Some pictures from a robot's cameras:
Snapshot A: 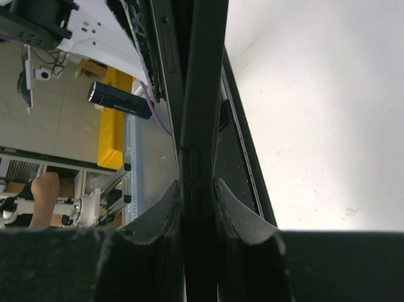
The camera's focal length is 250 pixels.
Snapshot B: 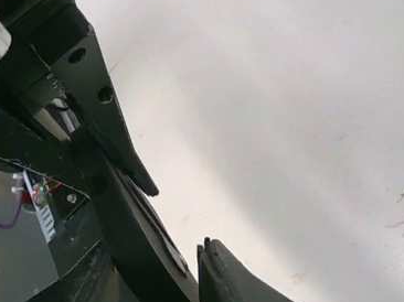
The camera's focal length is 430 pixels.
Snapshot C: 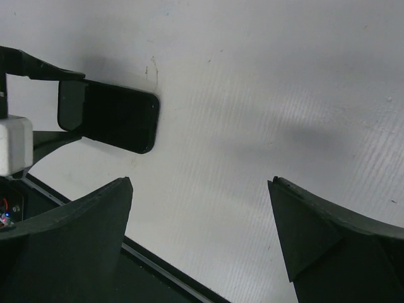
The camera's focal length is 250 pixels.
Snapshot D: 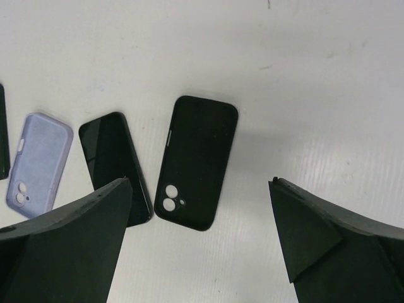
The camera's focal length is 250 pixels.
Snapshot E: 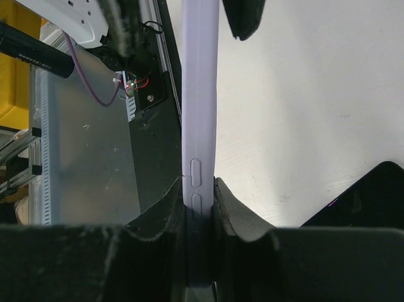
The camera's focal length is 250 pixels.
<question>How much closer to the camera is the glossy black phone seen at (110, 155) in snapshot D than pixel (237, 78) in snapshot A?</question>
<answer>24.0 cm.</answer>
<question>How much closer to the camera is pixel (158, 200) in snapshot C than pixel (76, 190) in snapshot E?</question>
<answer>29.5 cm.</answer>
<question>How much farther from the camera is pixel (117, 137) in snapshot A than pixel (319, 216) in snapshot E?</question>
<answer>218.2 cm.</answer>
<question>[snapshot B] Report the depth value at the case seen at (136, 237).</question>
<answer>13.2 cm.</answer>
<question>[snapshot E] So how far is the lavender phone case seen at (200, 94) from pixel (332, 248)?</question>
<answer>7.0 cm.</answer>
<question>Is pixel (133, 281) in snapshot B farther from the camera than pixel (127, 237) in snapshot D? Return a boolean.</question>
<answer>False</answer>
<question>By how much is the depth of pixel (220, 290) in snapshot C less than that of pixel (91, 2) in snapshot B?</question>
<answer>41.4 cm.</answer>
